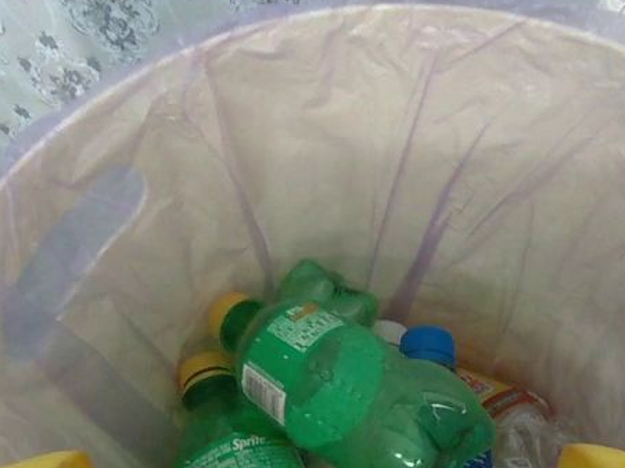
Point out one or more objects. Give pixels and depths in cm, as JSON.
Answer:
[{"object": "bin", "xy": [293, 146], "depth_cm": 24.4}]

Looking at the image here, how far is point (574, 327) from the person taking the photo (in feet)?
0.867

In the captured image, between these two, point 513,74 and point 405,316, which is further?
point 405,316

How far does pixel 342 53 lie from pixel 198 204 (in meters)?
0.089

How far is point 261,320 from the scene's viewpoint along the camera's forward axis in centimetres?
25.1

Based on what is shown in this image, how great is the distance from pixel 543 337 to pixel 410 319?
91 mm

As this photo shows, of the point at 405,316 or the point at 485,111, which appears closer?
the point at 485,111

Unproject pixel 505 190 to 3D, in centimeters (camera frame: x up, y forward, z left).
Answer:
(2.0, 24.8, -8.8)

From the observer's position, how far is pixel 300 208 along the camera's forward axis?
27.4 cm

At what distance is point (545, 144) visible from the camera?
0.733ft

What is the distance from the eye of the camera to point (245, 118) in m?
0.226

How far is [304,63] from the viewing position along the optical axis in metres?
0.218

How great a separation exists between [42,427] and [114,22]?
284mm

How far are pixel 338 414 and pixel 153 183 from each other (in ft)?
0.389

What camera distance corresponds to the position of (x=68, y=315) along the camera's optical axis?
0.671 ft

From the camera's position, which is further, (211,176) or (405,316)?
(405,316)

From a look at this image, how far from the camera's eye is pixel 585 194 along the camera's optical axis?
0.738 ft

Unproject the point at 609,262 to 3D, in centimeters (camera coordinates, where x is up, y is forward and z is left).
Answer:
(-1.2, 22.9, -12.8)
